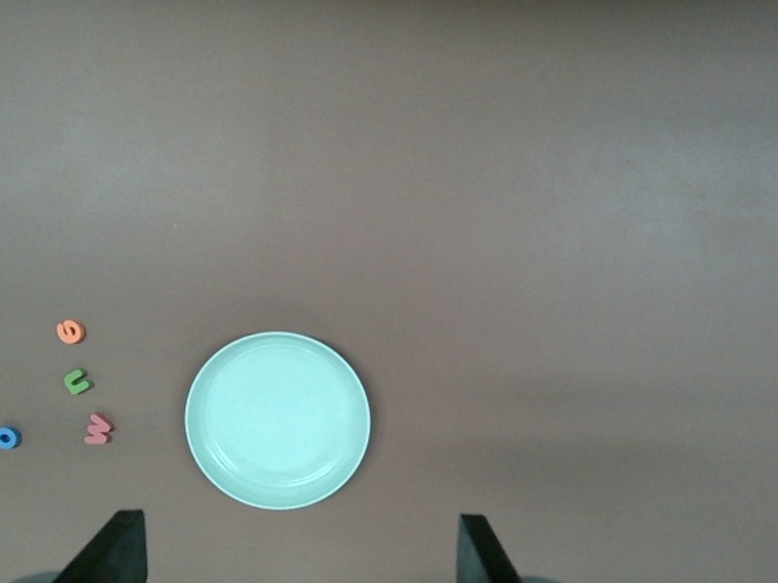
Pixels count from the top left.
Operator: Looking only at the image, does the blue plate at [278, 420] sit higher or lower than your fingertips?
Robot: The blue plate at [278, 420] is higher in the image.
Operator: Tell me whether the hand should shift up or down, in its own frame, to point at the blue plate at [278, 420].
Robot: It's down in the gripper's frame.
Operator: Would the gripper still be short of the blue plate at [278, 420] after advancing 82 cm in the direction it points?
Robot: Nope
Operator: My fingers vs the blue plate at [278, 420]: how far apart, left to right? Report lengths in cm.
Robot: That's 5.5 cm to the left.
